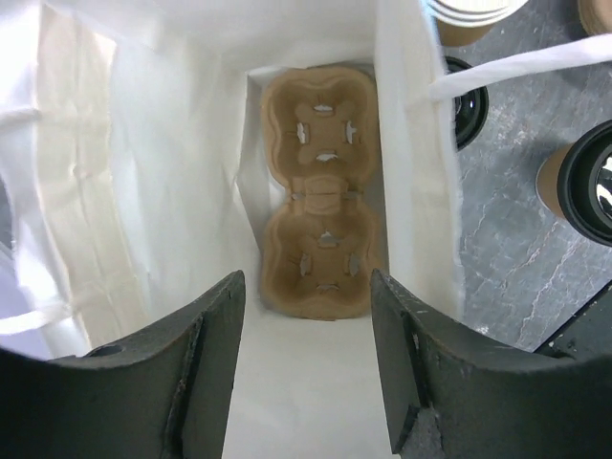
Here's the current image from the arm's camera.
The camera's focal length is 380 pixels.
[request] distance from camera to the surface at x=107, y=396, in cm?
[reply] 5.1 cm.
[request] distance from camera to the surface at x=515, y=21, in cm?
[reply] 32.4 cm.
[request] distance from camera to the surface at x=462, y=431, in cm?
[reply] 6.3 cm.
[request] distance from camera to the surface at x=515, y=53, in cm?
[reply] 32.7 cm.
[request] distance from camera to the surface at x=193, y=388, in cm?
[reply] 8.4 cm.
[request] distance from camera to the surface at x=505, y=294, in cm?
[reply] 35.7 cm.
